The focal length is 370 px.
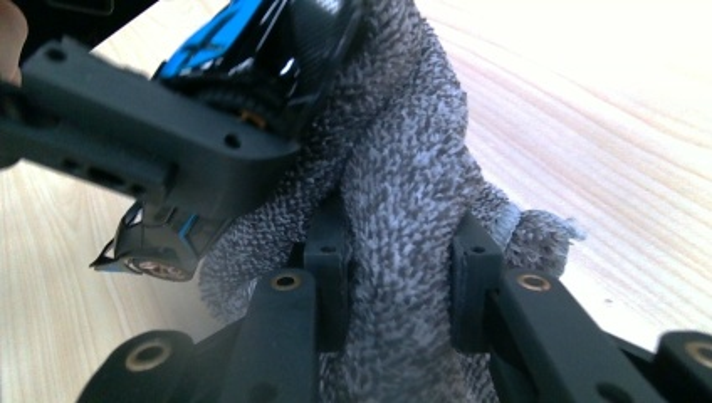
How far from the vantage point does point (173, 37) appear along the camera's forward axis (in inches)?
14.32

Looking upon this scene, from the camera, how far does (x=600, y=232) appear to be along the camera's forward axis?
16.4 centimetres

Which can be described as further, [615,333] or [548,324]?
[615,333]

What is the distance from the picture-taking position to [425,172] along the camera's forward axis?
0.080 meters

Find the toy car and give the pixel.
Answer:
(252, 42)

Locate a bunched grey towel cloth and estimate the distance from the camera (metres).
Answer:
(403, 185), 0.080 metres

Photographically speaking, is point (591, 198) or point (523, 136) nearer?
point (591, 198)

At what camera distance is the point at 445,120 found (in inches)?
3.22

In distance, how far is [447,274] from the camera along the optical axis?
7.9 cm

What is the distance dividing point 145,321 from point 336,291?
0.192 m

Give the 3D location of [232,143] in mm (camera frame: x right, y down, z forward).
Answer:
(-21, -10, 62)

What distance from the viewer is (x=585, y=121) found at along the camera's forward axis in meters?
0.191

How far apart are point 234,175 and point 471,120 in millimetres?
179

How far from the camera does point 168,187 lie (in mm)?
62

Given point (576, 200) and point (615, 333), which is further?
point (576, 200)

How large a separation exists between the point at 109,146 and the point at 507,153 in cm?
18.5

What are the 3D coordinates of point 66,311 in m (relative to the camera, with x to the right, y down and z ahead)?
(-0.189, 0.072, 0.236)

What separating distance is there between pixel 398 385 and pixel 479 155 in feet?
0.494

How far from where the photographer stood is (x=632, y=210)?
164mm
